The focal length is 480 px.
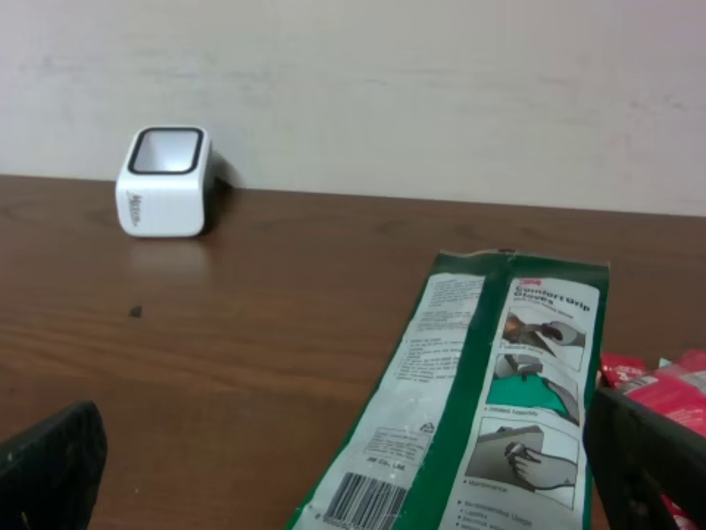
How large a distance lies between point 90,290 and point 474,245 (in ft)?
1.244

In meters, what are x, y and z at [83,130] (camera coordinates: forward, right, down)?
(0.599, -0.349, -0.174)

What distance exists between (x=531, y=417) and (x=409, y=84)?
0.407m

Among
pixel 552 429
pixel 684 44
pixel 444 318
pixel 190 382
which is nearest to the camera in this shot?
pixel 552 429

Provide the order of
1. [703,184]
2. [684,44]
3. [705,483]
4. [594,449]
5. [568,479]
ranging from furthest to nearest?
[703,184] → [684,44] → [568,479] → [594,449] → [705,483]

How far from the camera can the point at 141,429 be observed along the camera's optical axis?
0.292 meters

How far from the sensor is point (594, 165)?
581 mm

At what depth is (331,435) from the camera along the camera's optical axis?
297mm

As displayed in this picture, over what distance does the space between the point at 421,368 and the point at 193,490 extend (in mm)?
158

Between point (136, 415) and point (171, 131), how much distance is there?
1.128ft

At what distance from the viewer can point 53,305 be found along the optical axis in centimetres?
39.2

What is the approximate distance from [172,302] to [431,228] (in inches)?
11.41

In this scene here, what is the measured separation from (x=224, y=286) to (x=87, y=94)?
344 millimetres

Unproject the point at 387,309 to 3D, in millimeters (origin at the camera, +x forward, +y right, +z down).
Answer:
(410, 29, 38)

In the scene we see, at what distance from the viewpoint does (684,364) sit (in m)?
0.291

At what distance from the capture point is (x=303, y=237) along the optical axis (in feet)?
1.687

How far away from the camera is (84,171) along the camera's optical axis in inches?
24.84

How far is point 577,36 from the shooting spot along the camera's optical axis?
1.667ft

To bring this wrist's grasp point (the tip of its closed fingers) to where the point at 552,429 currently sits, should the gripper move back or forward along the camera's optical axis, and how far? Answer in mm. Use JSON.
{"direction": "forward", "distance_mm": 156}

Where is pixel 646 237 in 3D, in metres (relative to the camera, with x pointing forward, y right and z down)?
(0.549, 0.332, -0.031)

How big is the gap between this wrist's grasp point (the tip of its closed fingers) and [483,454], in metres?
0.181

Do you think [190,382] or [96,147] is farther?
[96,147]

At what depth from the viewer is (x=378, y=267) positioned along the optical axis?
0.469 metres

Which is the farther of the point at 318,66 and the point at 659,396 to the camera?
the point at 318,66

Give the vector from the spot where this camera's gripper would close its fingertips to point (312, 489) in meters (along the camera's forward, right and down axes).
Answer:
(0.168, -0.019, 0.090)

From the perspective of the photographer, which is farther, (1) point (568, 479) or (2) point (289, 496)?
(2) point (289, 496)

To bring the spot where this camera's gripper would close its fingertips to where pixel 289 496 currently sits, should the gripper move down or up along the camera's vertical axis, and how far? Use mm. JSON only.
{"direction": "down", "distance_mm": 92}
